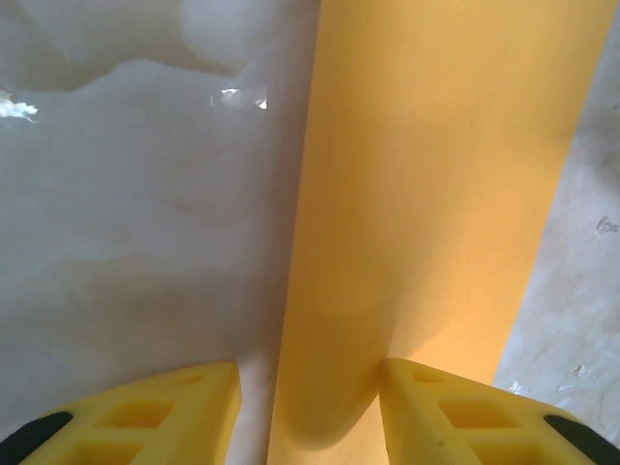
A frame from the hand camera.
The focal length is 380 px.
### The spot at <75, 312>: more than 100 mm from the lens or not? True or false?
false

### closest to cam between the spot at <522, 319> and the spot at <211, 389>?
spot at <211, 389>

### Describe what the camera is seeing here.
A close view of a smooth yellow-orange sheet or strip lying on a greyish, marked surface, with two yellow gripper fingers at the bottom edge.

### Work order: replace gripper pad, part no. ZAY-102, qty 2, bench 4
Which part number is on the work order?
ZAY-102

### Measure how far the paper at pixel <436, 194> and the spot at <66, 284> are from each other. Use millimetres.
81

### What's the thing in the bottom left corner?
a yellow gripper finger with a black tip

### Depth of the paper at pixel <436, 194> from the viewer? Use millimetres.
91

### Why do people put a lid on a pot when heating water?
It keeps the heat in, so the water boils sooner.

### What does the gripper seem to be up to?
possibly handling a flat yellow-orange sheet

